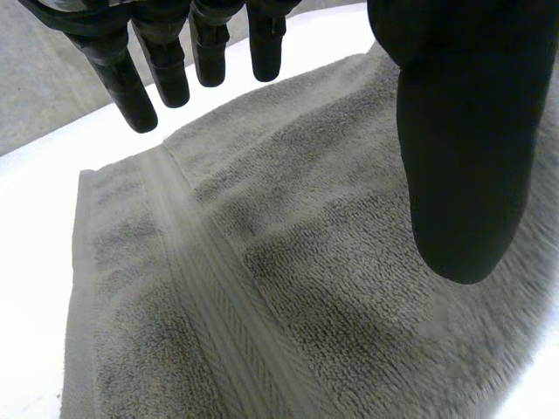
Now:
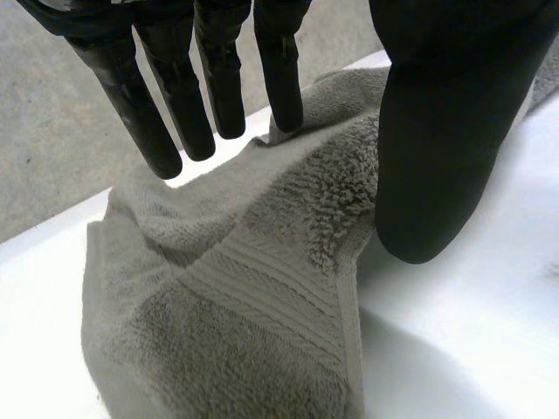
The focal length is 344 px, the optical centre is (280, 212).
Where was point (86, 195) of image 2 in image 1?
[3, 151]
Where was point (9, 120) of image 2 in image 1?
out of view
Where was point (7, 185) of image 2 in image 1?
out of view
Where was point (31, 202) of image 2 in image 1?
out of view
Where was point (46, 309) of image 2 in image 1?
out of view
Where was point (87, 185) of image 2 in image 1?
[3, 141]
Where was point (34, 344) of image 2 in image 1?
out of view
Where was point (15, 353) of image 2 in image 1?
out of view
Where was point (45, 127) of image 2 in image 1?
out of view
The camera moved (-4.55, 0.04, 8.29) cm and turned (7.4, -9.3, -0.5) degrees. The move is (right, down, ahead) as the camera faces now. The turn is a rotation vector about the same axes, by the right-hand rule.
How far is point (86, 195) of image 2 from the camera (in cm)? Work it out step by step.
In image 1: (3, 151)
Lens distortion: small
With the camera's turn undone = (3, 151) rotated by (-7.4, 9.3, 0.5) degrees = (88, 198)
Disparity in y = 198 − 195 = 3 px, too small to triangulate
Depth ≈ 62.7 cm
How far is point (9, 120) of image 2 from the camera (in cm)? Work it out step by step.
In image 1: out of view, so can't triangulate
Depth ≈ 54.7 cm
